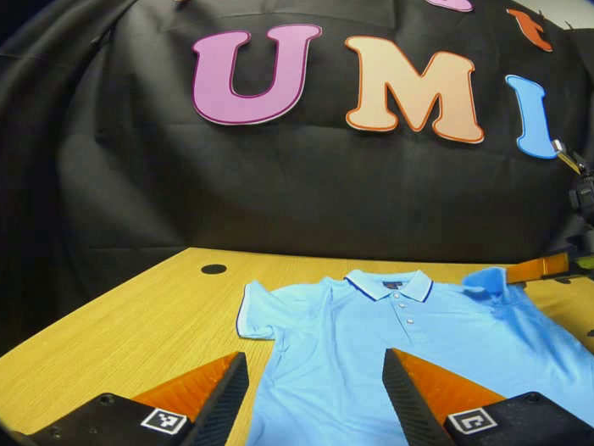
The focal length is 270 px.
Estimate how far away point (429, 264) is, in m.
0.624
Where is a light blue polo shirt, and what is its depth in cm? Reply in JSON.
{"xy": [483, 314], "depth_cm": 36.0}
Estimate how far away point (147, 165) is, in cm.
56.3
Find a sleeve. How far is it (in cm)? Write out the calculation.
Location: (275, 311)
Endpoints: (239, 309), (311, 313)
Size in the image = √((311 − 239)² + (313 − 309)²) = 72 px
True size ≈ 10.5 cm
Distance = focal length × true size / size in the image = 270 × 10.5 / 72 = 39.4 cm
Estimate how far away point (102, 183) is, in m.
0.545
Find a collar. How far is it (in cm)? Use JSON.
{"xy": [415, 288], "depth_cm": 44.9}
